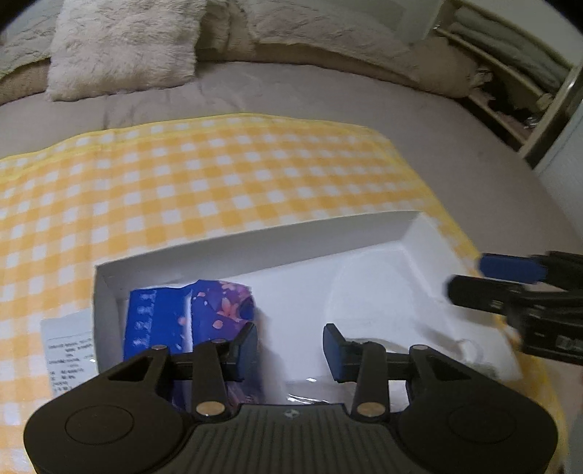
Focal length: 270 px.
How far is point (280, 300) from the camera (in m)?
0.225
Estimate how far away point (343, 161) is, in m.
0.379
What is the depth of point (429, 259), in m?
0.276
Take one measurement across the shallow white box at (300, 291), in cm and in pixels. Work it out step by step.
Physical span ≈ 12.2 cm
Opposite edges: (294, 224), (309, 378)
Span in the image = √((309 − 294)² + (378 − 224)²) = 155 px
